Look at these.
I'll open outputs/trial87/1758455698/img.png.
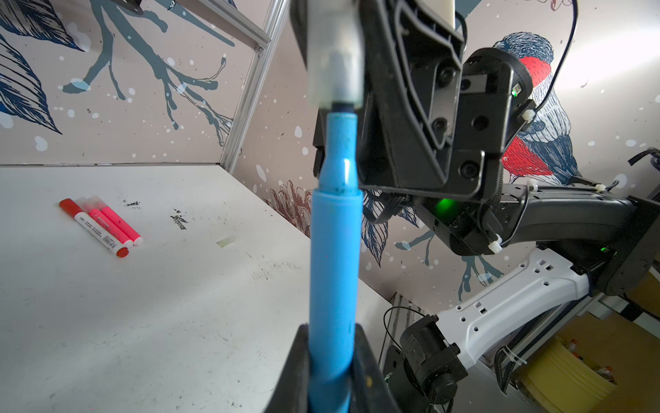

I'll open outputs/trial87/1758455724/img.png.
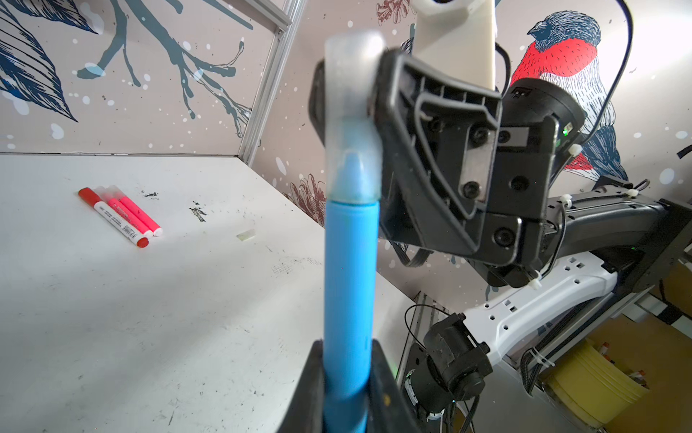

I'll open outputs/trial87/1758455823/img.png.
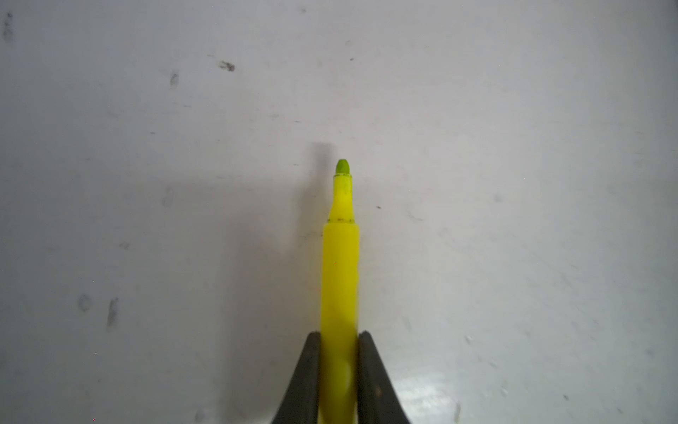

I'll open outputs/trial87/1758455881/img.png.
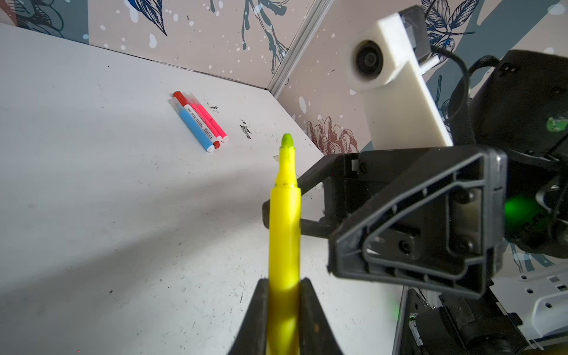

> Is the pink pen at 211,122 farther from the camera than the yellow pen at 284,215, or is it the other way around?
pink pen
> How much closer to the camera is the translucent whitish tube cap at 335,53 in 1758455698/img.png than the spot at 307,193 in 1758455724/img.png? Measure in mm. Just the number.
752
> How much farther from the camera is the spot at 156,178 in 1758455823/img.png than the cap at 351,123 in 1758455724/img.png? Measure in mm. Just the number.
43
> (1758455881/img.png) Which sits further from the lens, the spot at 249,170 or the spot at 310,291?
spot at 249,170
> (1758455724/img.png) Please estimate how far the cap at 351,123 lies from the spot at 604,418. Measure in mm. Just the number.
830
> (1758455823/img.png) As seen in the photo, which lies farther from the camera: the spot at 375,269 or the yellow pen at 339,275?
spot at 375,269
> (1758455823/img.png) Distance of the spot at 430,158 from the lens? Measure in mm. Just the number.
126
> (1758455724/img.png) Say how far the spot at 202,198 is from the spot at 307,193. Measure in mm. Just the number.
323
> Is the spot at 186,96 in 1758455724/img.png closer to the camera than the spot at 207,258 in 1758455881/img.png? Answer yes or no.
No.
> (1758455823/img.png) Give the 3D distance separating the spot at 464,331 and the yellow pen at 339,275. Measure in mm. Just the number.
78
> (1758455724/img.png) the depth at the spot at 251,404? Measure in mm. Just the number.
292
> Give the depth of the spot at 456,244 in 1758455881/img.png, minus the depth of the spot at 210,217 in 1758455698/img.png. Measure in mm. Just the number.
-465
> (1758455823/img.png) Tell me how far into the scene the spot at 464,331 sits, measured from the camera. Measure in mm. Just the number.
119
